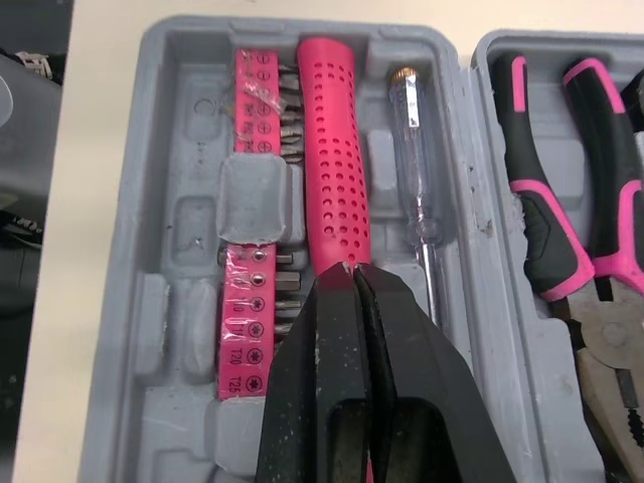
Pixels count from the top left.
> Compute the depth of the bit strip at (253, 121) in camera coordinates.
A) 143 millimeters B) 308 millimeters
A
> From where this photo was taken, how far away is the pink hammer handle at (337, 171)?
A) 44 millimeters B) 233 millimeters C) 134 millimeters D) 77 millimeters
C
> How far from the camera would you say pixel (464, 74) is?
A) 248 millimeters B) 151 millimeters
B
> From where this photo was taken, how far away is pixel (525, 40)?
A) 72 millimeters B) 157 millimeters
B
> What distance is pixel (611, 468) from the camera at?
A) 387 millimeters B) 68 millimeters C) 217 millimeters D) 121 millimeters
D
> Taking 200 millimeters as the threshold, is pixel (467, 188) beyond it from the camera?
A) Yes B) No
B
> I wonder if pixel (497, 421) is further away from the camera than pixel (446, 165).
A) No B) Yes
A
